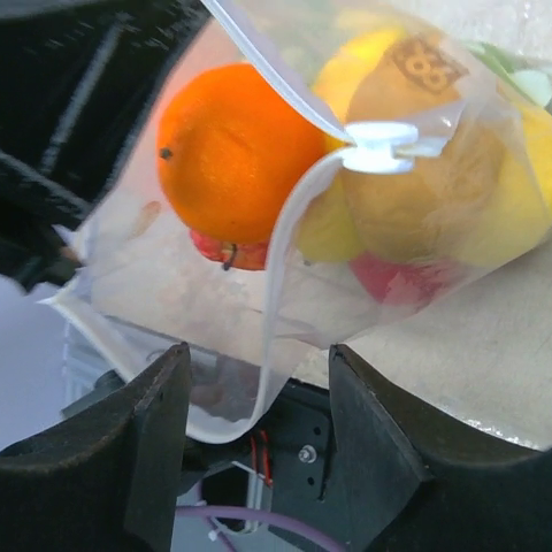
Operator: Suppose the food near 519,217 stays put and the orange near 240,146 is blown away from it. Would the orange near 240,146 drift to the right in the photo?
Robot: No.
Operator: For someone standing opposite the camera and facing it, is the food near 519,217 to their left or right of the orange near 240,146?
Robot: Left.
